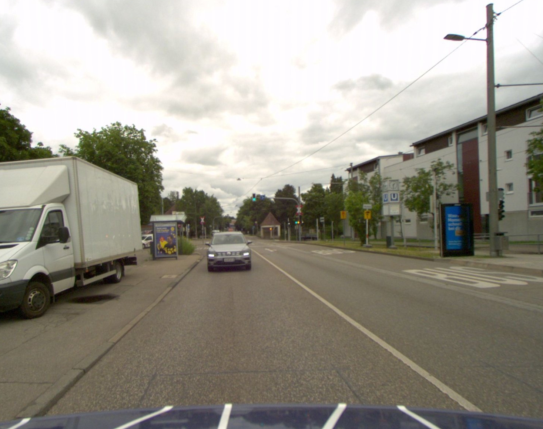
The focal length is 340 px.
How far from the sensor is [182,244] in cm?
2392

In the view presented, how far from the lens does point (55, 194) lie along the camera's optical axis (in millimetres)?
6873

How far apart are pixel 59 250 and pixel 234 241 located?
9.89 m

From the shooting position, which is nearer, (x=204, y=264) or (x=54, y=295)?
(x=54, y=295)

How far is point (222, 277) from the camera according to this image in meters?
12.5

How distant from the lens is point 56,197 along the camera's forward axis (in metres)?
6.92

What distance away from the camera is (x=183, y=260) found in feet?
64.5

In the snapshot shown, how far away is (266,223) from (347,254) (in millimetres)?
55044

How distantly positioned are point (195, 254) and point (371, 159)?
32.2m

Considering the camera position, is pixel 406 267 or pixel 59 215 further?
pixel 406 267

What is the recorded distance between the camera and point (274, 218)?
78103mm

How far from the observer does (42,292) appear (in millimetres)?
5999

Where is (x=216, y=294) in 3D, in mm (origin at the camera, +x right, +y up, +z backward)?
(-1585, -2217, -9042)

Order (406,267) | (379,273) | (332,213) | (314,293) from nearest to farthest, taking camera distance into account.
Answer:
(314,293) < (379,273) < (406,267) < (332,213)

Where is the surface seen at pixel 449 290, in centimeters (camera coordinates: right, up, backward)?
(474, -210, -981)

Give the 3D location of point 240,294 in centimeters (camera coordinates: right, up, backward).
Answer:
(-91, -220, -901)

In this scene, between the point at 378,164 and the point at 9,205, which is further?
the point at 378,164

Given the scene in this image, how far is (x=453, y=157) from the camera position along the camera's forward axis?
36.3 m

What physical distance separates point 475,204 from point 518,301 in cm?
2889

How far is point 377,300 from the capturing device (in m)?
8.26

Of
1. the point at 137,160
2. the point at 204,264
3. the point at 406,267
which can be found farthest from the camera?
the point at 137,160

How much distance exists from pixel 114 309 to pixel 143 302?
0.93 m

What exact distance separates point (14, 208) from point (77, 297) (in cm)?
321
